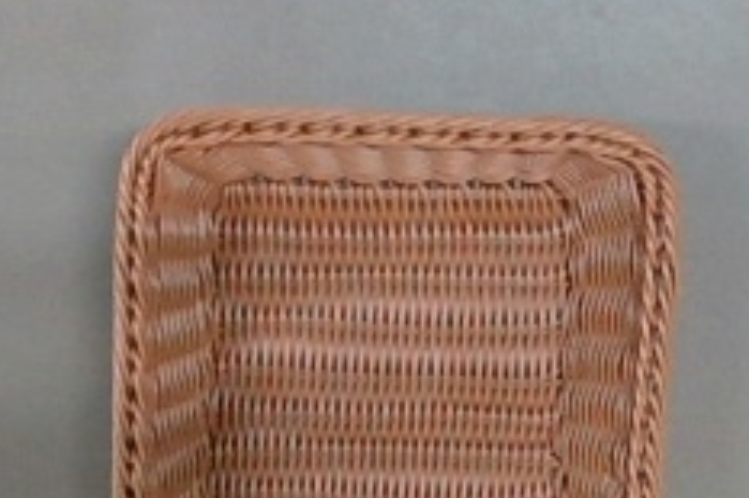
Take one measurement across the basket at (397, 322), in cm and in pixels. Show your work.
Actual size ~ 23.9 cm
Opposite edges: (116, 480), (656, 489)
Size in the image = sqrt((656 - 116)**2 + (489 - 480)**2) = 540 px
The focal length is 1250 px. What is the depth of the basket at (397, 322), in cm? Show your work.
Distance = focal length * actual size / size in the image = 1250 * 23.9 / 540 = 55.3 cm
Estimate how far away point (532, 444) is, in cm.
60.6
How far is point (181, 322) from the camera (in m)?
0.575
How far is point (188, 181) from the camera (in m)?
0.568
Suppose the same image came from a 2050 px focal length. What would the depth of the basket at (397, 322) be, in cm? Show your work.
Distance = focal length * actual size / size in the image = 2050 * 23.9 / 540 = 90.7 cm
